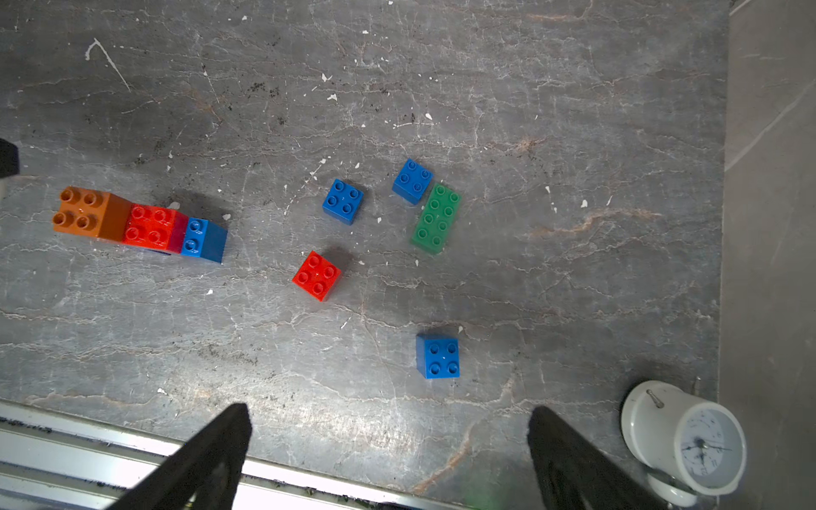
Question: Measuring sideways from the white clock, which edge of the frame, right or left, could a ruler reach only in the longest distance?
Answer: left

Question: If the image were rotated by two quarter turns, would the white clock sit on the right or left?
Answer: left

